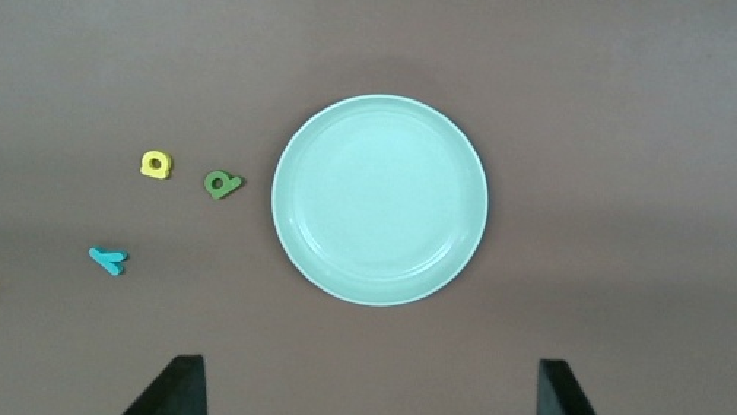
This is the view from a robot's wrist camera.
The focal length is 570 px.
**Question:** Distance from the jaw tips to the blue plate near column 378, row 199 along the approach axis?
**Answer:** 0.381 m.

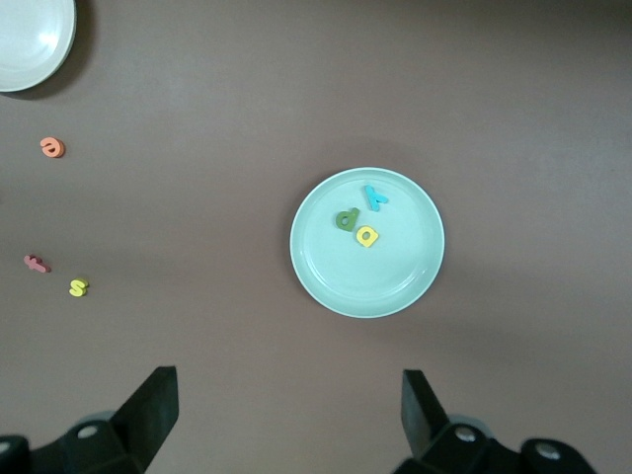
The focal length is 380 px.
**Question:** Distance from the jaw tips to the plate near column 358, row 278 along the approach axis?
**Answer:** 0.360 m.

